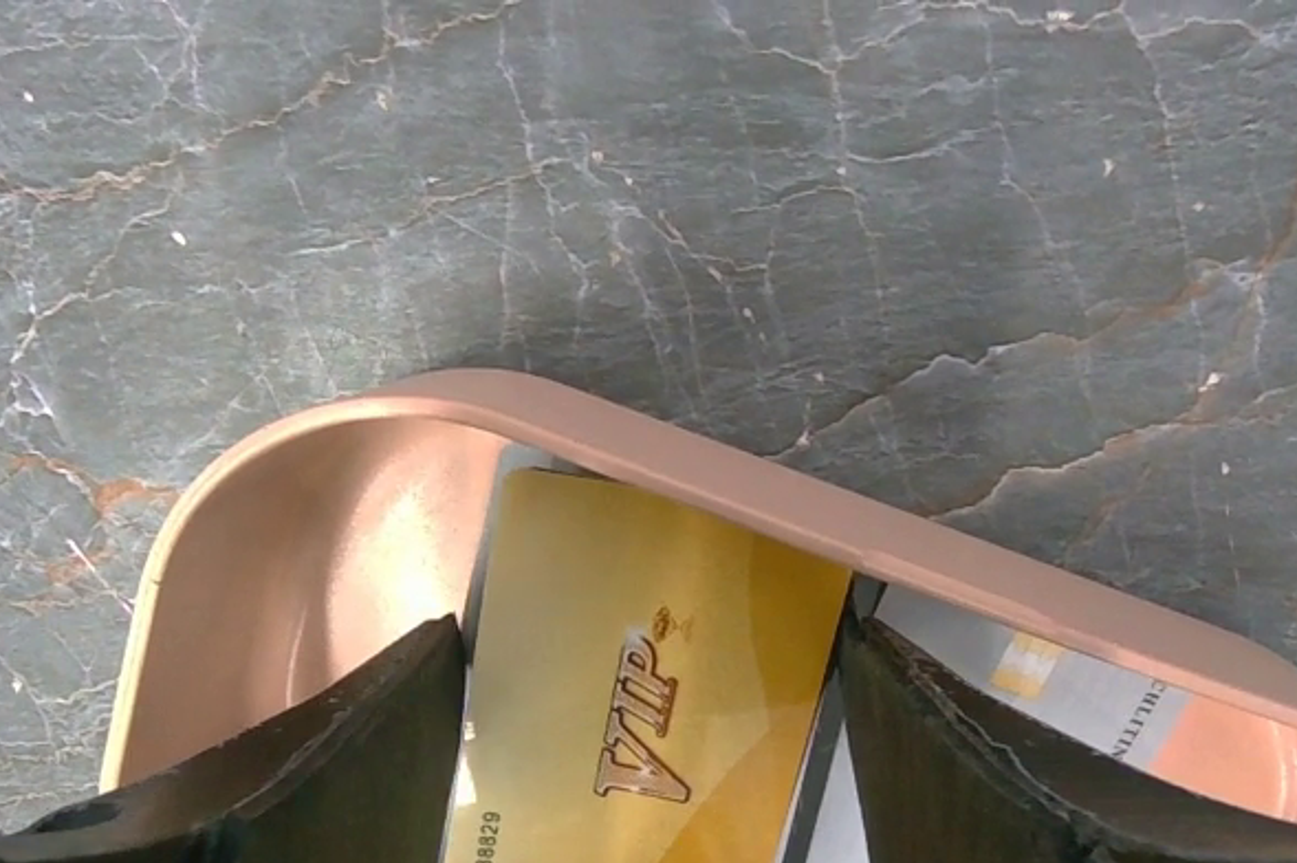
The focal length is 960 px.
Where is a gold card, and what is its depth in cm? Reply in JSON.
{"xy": [655, 615], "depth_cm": 13.9}
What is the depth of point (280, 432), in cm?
11.1
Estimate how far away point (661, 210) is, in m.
0.144
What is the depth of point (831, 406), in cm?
15.1
